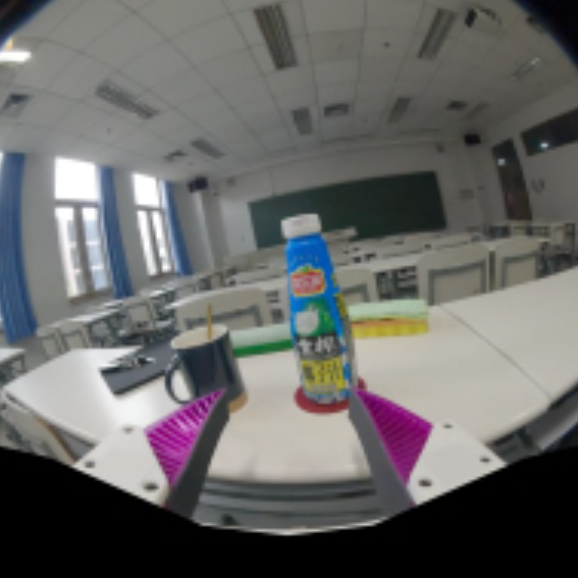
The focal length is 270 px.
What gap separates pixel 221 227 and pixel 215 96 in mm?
3971

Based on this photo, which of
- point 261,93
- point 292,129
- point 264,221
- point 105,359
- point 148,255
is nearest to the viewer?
point 105,359

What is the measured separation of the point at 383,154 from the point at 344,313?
6.250 m

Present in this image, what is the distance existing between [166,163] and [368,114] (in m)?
3.729

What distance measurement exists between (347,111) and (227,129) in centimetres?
192.1

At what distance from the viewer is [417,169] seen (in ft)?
17.035

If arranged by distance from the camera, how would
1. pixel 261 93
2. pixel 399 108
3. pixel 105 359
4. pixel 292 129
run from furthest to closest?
pixel 292 129, pixel 399 108, pixel 261 93, pixel 105 359

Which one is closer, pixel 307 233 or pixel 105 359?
pixel 307 233

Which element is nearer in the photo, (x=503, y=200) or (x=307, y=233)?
(x=307, y=233)

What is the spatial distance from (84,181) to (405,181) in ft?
20.883

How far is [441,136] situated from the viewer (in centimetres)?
472.3

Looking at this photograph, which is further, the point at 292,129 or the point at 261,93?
the point at 292,129

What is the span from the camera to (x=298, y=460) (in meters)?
0.210

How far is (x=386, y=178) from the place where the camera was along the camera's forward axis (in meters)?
5.313

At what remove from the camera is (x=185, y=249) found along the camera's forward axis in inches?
228.54

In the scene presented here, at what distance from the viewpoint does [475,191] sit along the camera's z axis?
4.943 meters

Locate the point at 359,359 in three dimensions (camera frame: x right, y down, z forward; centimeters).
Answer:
(10.6, 10.6, 38.6)

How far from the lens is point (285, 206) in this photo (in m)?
5.847

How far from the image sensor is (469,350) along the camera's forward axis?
31.2cm

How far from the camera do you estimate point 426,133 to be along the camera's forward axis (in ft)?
15.087

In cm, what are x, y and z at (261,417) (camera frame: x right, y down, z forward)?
(-3.3, 15.2, 29.1)

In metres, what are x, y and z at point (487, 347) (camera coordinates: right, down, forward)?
(0.288, 0.083, 0.301)

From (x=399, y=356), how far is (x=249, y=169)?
20.816 feet
